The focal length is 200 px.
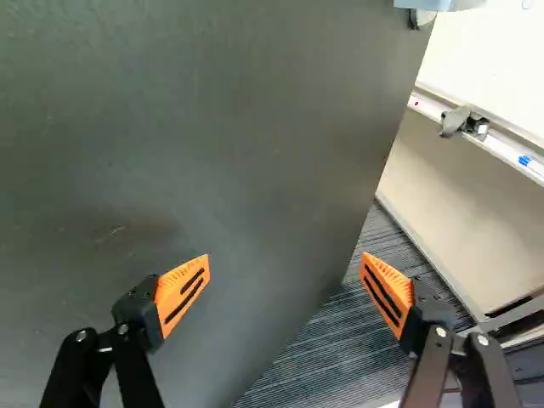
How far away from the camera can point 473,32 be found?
55.8 centimetres

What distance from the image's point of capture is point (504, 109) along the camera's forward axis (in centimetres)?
53.9

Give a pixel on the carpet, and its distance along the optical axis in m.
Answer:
(349,340), 0.818 m

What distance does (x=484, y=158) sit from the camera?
70.8 cm

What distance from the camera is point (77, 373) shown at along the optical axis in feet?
0.269

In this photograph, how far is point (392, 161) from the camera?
46.93 inches

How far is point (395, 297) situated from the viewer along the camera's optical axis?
0.126 metres

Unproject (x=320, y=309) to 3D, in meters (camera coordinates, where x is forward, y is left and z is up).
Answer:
(0.908, -0.190, -0.435)

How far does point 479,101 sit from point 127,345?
0.944 m

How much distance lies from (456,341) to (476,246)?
0.984 metres

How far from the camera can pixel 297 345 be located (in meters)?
0.820

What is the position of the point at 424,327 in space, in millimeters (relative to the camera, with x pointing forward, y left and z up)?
(107, -79, -61)

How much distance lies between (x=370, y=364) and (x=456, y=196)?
767mm

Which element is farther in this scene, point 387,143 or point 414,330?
point 387,143

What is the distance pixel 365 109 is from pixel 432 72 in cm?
70.4

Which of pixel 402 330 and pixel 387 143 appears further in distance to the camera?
pixel 387 143

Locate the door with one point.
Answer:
(187,154)

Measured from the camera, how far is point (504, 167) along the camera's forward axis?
651 mm

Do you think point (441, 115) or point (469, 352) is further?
point (441, 115)
